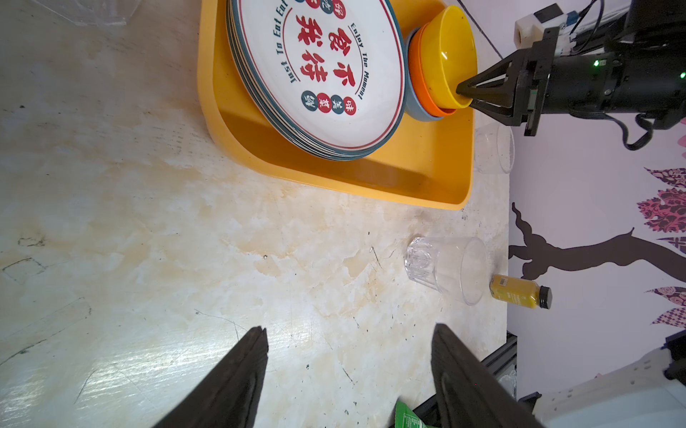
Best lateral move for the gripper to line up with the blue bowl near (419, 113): right.
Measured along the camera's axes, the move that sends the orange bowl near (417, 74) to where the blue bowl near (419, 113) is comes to 0.014 m right, 0.031 m down and 0.040 m forward.
